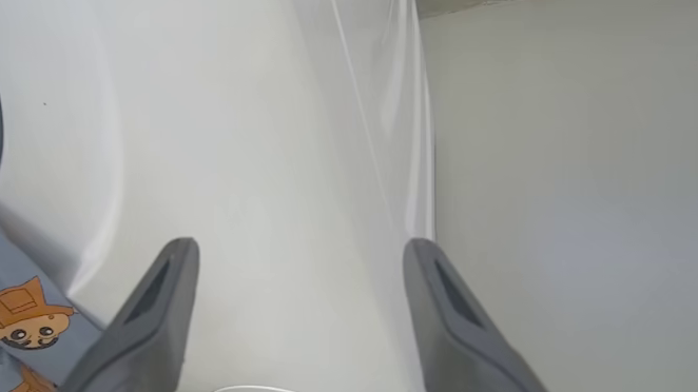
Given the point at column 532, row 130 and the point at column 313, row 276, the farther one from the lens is the point at column 532, row 130.
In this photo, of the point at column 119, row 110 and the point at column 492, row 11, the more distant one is the point at column 492, row 11.
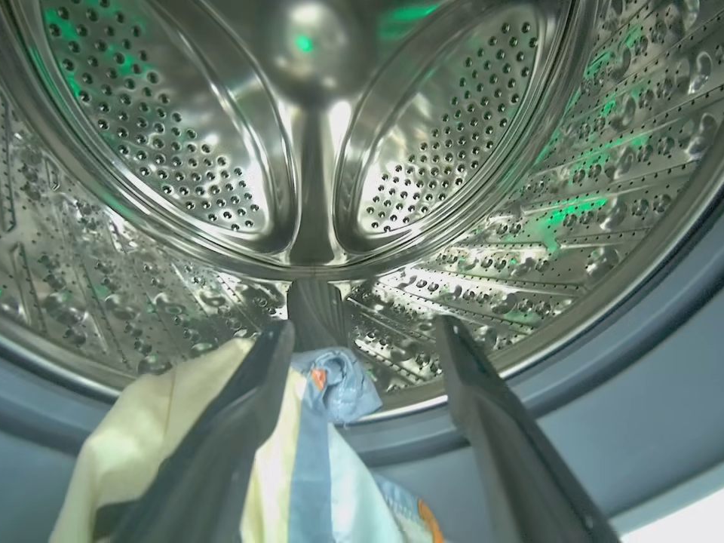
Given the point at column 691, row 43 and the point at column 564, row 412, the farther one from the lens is the point at column 691, row 43.
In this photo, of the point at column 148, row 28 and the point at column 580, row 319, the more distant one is the point at column 148, row 28.
